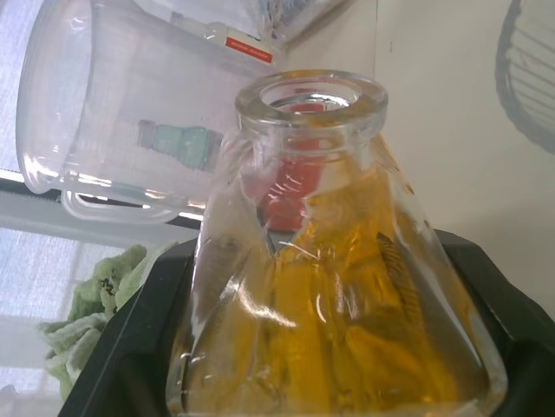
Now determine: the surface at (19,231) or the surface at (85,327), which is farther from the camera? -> In terms of distance to the camera, between the surface at (19,231) and the surface at (85,327) the larger belongs to the surface at (19,231).
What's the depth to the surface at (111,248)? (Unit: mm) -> The surface at (111,248) sits 686 mm from the camera.
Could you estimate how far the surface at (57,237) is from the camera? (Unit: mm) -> Looking through the camera, the surface at (57,237) is about 649 mm away.
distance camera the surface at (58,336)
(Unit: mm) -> The surface at (58,336) lies at roughly 271 mm from the camera.
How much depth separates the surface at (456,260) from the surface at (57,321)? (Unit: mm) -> The surface at (57,321) sits deeper in the scene than the surface at (456,260), by 247 mm.
